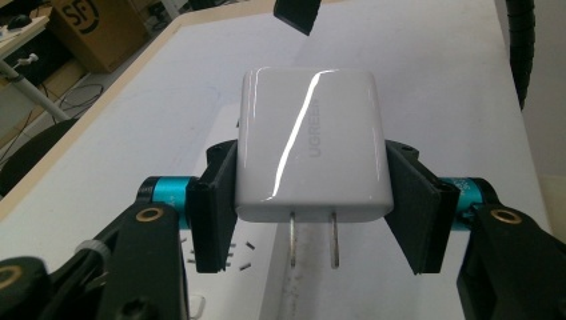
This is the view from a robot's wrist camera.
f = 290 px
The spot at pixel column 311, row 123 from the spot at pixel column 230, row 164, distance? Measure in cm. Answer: 2.6 cm.
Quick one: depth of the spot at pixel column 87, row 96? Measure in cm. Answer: 204.6 cm.
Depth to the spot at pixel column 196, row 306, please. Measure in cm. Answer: 17.2 cm.
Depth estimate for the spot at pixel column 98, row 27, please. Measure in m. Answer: 2.098 m.
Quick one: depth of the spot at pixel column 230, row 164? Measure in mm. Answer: 77 mm.
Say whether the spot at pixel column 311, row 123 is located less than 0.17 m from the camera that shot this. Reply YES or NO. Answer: YES.
